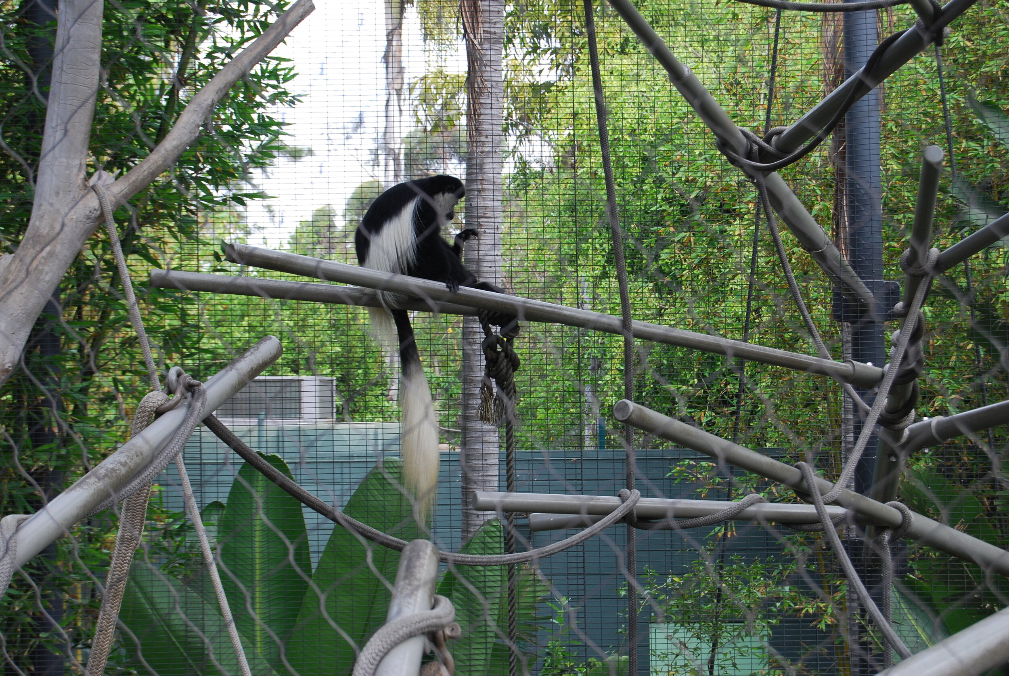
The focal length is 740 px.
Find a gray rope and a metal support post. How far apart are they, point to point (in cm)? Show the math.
Gray rope: pixel (396, 542), depth ~ 218.7 cm
Metal support post: pixel (547, 310), depth ~ 290.2 cm
Gap across the image ~ 86.1 cm
Depth gap = 290.2 - 218.7 = 71.5 cm
Straight-line distance = sqrt(gap across the image**2 + depth gap**2) = sqrt(86.1**2 + 71.5**2) = 111.9 cm
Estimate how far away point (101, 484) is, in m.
1.916
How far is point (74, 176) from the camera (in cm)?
335.1
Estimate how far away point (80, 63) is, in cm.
324.4
